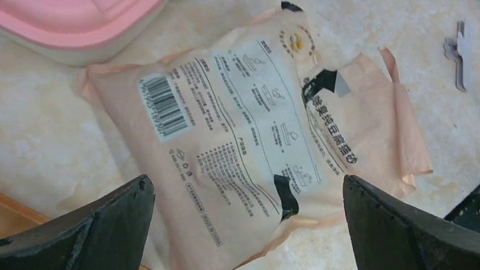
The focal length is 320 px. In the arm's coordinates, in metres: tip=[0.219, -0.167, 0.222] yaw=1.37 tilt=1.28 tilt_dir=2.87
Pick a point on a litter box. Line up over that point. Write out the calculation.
Litter box: at (78, 20)
Going straight down, the gripper lands at: (210, 229)
Error right in the image ≈ -0.128 m
Error up in the image ≈ 0.164 m
Image right, in the arm's axes = (cos(yaw), sin(yaw)) = (cos(1.37), sin(1.37)) = (0.199, 0.980)
Image up, in the arm's axes = (-sin(yaw), cos(yaw)) = (-0.980, 0.199)
Move = error right · image right + error up · image up = -0.128 · (0.199, 0.980) + 0.164 · (-0.980, 0.199) = (-0.186, -0.093) m
Target = tip + move = (0.219, -0.167) + (-0.186, -0.093) = (0.033, -0.260) m
Distance to move = √((-0.186)² + (-0.093)²) = 0.208 m
Lined up before moving (within 0.02 m)? 0.208 ≥ 0.02, so no
